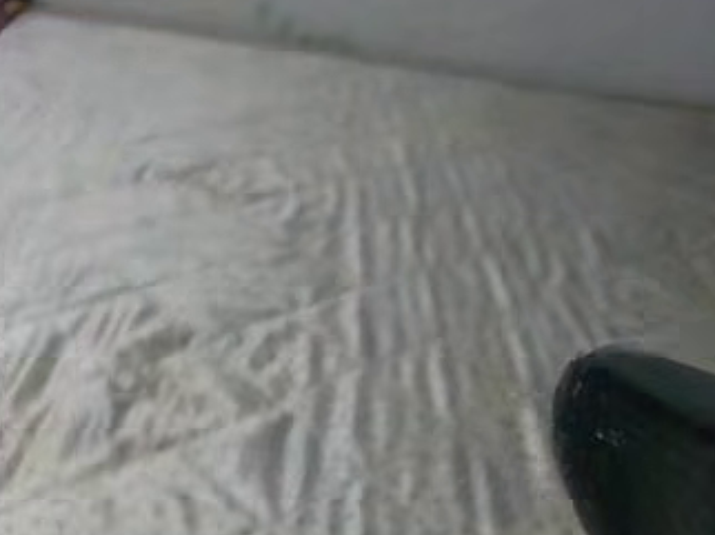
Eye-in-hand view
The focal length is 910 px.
point [223, 345] rearward offset from point [303, 491]: 5.2 inches.
point [618, 245] range from camera: 43.0 inches.
point [105, 362] range from camera: 27.8 inches.
point [396, 382] depth estimate: 30.2 inches.
depth of point [45, 154]: 40.0 inches.
